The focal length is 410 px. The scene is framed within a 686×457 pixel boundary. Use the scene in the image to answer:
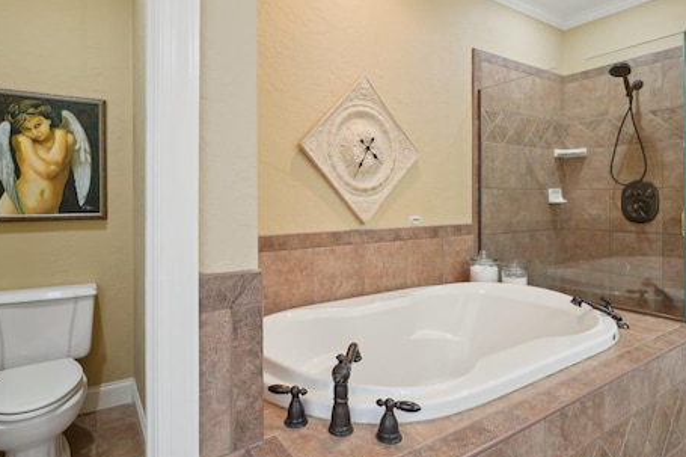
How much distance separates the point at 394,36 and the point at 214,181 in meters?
1.85

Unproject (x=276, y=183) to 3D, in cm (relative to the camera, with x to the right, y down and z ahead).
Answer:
(-34, -24, 204)

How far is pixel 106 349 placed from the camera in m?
2.28

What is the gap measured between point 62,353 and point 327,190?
1561 mm

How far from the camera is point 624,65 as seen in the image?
2.64 metres

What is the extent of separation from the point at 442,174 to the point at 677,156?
1.32 meters

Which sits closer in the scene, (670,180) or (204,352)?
(204,352)

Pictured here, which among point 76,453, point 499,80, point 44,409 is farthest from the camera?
point 499,80

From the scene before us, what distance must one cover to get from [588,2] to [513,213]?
1792 mm

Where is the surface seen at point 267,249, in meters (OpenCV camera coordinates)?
(-0.38, 0.10, 2.03)

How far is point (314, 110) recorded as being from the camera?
2127 millimetres

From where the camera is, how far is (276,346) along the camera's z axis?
5.86 feet

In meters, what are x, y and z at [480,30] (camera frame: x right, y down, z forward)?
(0.98, -1.42, 2.85)

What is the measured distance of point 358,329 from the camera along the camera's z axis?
2.07 meters

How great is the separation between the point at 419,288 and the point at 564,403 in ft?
3.87

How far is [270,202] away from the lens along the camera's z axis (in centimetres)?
203

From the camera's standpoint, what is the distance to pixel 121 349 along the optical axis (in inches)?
91.1

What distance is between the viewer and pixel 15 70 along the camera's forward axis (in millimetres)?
1912

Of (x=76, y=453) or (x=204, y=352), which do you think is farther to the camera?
(x=76, y=453)

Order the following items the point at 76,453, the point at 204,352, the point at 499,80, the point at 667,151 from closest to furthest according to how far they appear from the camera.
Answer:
the point at 204,352, the point at 76,453, the point at 667,151, the point at 499,80

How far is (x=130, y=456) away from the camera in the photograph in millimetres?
1927

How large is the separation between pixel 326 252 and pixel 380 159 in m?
0.64
